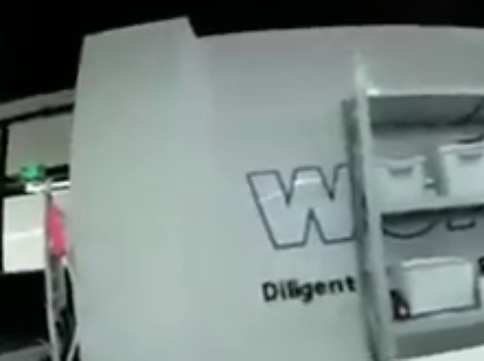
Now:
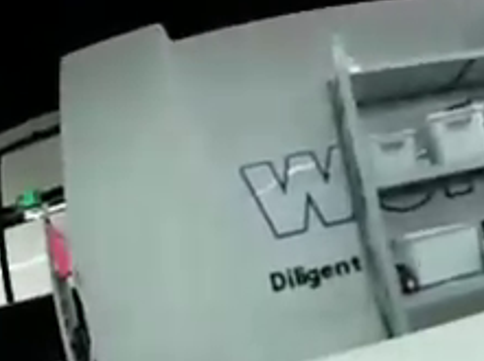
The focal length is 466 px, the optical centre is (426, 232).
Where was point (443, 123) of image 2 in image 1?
[454, 156]
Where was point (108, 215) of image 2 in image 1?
[110, 201]
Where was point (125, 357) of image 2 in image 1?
[110, 345]
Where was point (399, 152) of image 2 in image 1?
[407, 178]
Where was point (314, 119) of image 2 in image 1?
[326, 135]
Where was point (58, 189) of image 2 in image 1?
[63, 166]
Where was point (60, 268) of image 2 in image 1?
[55, 245]
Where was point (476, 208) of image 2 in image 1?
[475, 244]
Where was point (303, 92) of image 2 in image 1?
[318, 108]
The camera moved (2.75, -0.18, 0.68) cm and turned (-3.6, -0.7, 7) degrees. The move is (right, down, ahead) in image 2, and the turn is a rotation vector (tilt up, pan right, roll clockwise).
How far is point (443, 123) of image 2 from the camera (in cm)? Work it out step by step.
In image 1: (454, 156)
Lens distortion: small
Without the rotation = (454, 156) rotated by (3.6, 0.7, -7) degrees = (449, 122)
Shift in x = 449 − 443 = 6 px, too small to triangulate
Estimated depth ≈ 215.0 cm
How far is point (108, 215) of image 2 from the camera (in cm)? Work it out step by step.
In image 1: (110, 201)
Lens distortion: too large to triangulate
Estimated depth ≈ 222.0 cm
